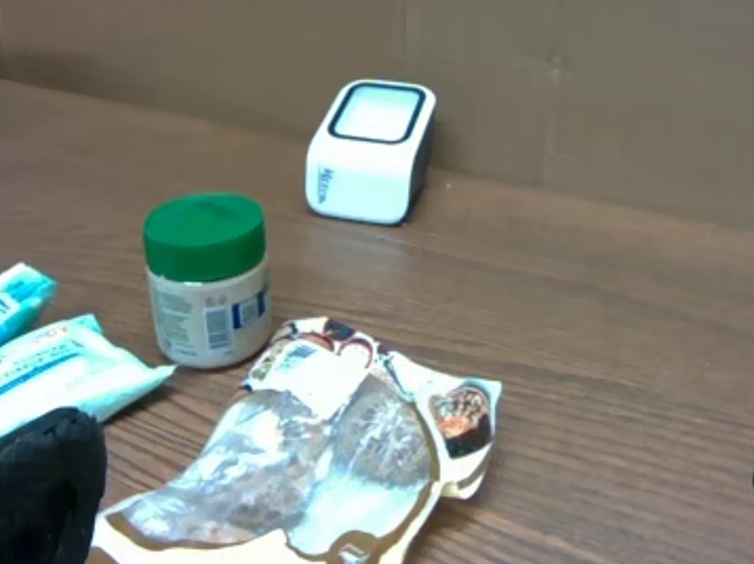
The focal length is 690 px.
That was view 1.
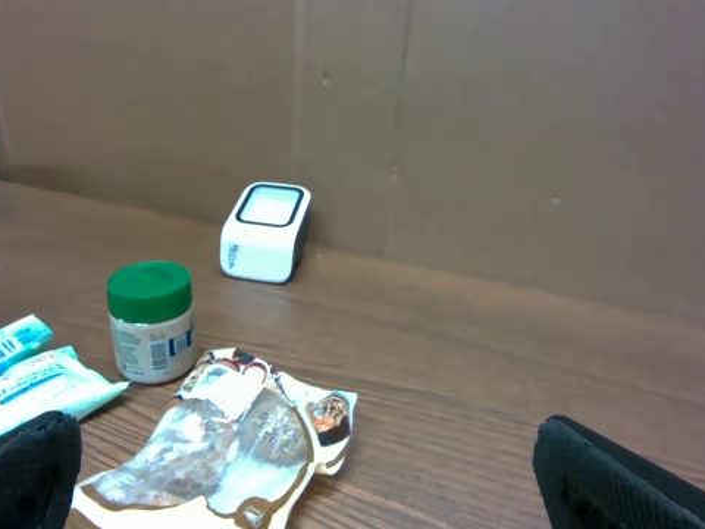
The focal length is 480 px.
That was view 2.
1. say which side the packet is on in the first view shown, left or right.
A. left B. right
A
